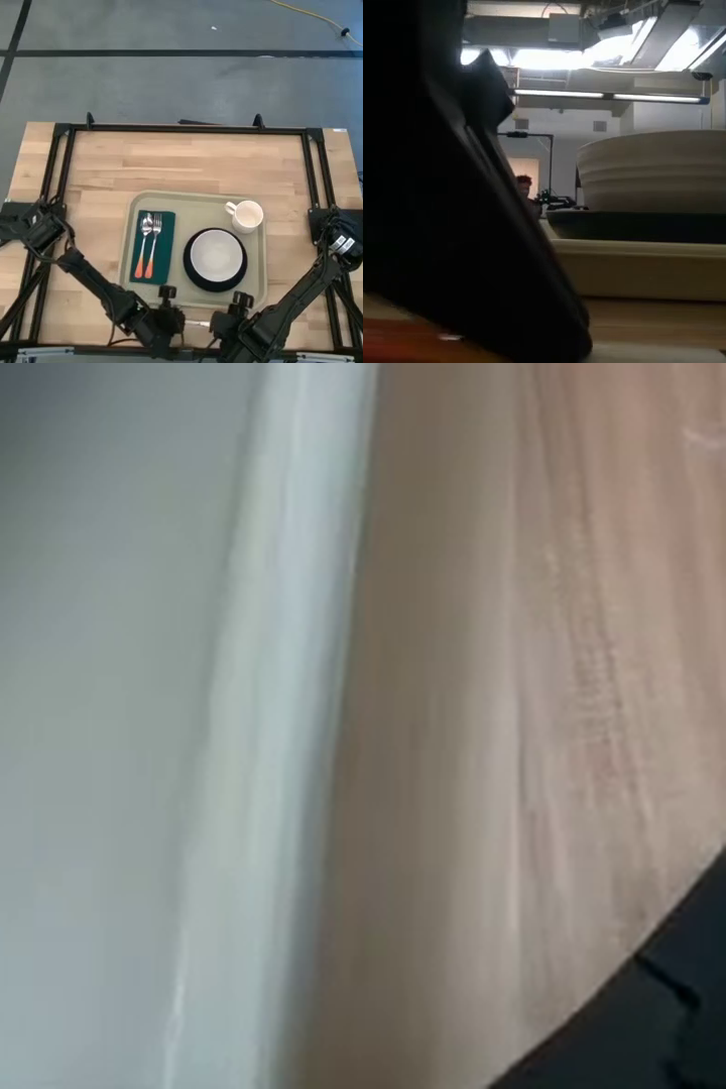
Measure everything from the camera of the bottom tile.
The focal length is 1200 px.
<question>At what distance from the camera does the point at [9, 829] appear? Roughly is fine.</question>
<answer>12 centimetres.</answer>
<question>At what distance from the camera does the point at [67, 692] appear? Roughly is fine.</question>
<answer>12 centimetres.</answer>
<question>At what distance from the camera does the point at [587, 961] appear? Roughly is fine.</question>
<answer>10 centimetres.</answer>
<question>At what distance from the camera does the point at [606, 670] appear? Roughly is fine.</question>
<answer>11 centimetres.</answer>
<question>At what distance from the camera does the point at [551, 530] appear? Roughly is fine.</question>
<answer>12 centimetres.</answer>
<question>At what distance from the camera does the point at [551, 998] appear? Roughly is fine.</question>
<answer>10 centimetres.</answer>
